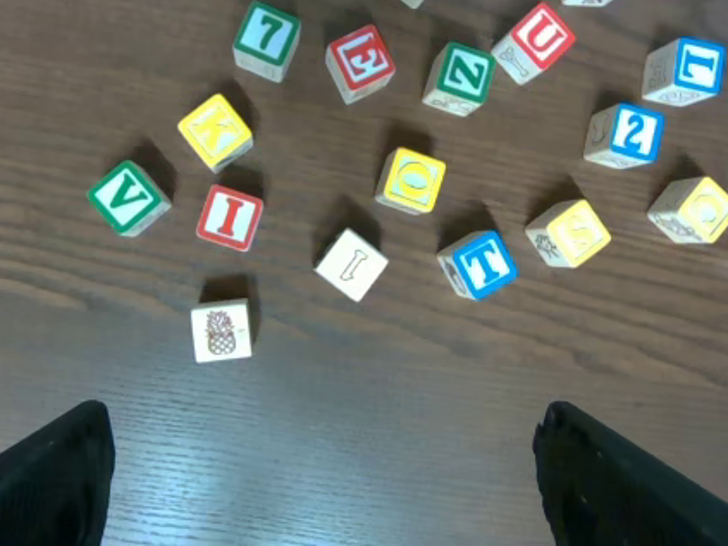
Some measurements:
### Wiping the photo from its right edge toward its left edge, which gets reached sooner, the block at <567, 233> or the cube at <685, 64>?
the cube

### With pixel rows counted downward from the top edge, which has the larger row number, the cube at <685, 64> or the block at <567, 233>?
the block

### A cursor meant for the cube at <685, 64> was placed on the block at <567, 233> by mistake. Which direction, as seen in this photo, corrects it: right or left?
right

